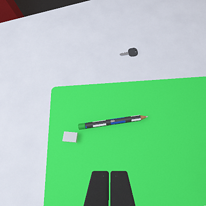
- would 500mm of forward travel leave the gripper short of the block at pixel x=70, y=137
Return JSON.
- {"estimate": false}
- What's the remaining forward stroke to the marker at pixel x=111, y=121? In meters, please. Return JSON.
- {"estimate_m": 0.238}
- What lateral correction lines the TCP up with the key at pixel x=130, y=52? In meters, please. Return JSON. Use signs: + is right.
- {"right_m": 0.051}
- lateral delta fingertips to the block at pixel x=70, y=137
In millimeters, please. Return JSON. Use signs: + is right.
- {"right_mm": -78}
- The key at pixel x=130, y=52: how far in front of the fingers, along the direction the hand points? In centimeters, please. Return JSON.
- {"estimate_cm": 30.7}
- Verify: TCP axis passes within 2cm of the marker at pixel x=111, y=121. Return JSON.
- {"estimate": true}
